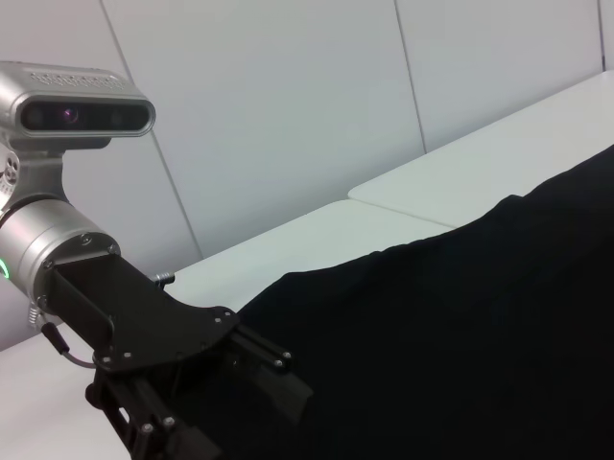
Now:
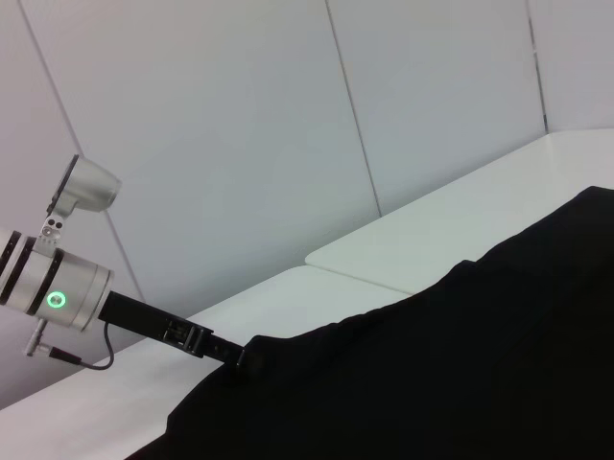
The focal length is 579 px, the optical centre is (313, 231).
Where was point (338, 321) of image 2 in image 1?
[381, 250]
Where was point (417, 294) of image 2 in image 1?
[461, 227]
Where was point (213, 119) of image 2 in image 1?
[261, 48]
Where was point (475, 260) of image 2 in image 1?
[522, 195]
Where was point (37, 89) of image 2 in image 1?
[90, 14]
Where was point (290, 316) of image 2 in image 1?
[333, 246]
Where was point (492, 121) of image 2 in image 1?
[548, 56]
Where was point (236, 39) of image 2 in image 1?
out of view
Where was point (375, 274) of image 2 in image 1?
[419, 208]
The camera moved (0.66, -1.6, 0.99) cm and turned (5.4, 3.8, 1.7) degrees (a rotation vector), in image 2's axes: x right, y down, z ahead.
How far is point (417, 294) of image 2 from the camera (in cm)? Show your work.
Same point in image 1: (461, 227)
Lens distortion: small
Corrected for the turn = (461, 227) rotated by (-5.4, -3.8, -1.7) degrees = (422, 278)
Disparity in y = 278 - 294 = -16 px
Pixels from centre = 278 - 231 = 47 px
Depth = (focal length * move down - pixels from centre * move ahead) / disparity = (579 * (-1.6) - 47 * 0.99) / (-16) = (-926.4 - 46.53) / (-16) = -972.93 / (-16) = 60.8 cm
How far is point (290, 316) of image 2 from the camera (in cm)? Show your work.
Same point in image 1: (333, 246)
Lens distortion: small
Corrected for the turn = (333, 246) rotated by (-5.4, -3.8, -1.7) degrees = (296, 301)
Disparity in y = 301 - 316 = -15 px
Pixels from centre = 301 - 231 = 70 px
Depth = (focal length * move down - pixels from centre * move ahead) / disparity = (579 * (-1.6) - 70 * 0.99) / (-15) = (-926.4 - 69.3) / (-15) = -995.7 / (-15) = 66.4 cm
